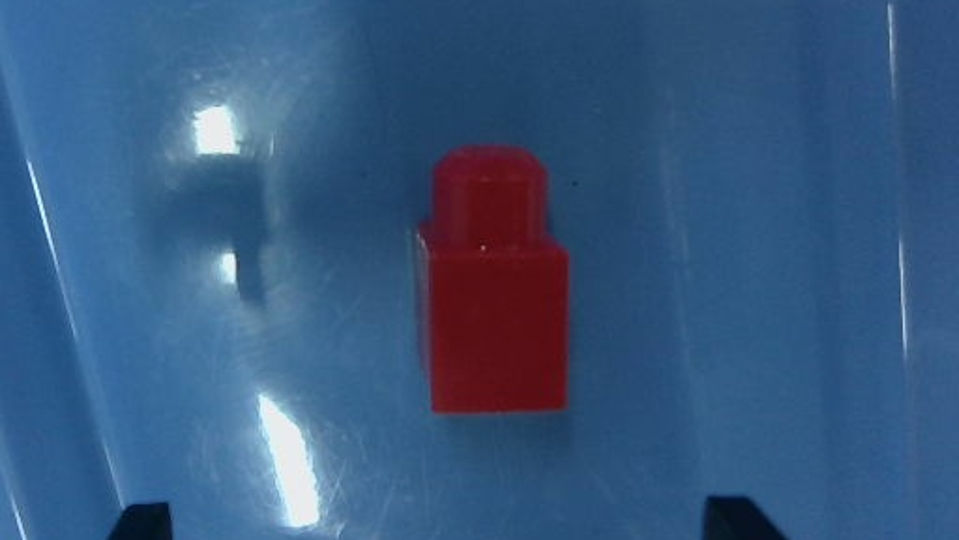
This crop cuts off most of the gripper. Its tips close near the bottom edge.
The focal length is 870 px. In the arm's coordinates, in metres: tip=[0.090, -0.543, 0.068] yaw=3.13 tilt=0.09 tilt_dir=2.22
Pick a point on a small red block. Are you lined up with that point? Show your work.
Small red block: pixel (495, 289)
Going straight down, the gripper lands at: (397, 375)
Offset right in the picture ≈ 0.020 m
Offset up in the picture ≈ 0.032 m
Picture right, in the arm's axes = (cos(yaw), sin(yaw)) = (cos(3.13), sin(3.13)) = (-1.000, 0.012)
Picture up, in the arm's axes = (-sin(yaw), cos(yaw)) = (-0.012, -1.000)
Move = offset right × picture right + offset up × picture up = 0.020 × (-1.000, 0.012) + 0.032 × (-0.012, -1.000) = (-0.020, -0.032) m
Target = tip + move = (0.090, -0.543) + (-0.020, -0.032) = (0.070, -0.575) m
Distance to move = √((-0.020)² + (-0.032)²) = 0.038 m
Lined up (within 0.02 m)? 0.038 ≥ 0.02, so no
